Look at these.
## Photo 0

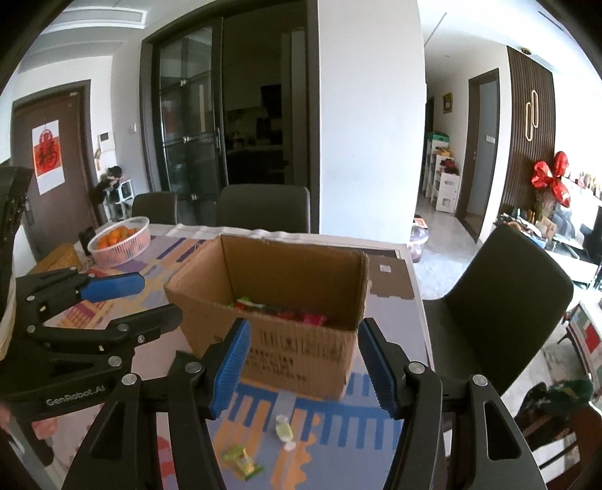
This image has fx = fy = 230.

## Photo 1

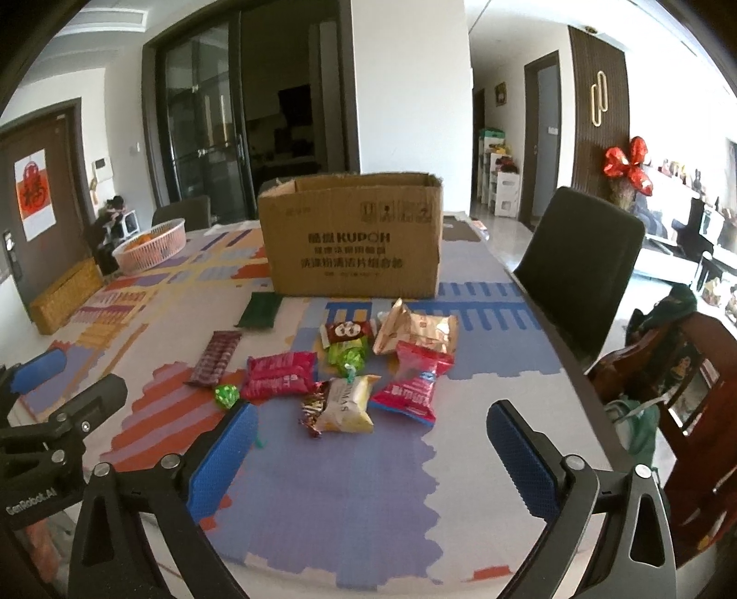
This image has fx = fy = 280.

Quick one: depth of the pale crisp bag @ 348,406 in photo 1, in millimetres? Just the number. 212
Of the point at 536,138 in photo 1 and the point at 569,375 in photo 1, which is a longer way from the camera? point at 536,138 in photo 1
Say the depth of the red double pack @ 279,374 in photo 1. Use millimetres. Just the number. 258
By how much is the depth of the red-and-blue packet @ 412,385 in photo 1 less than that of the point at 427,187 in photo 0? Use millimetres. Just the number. 3200
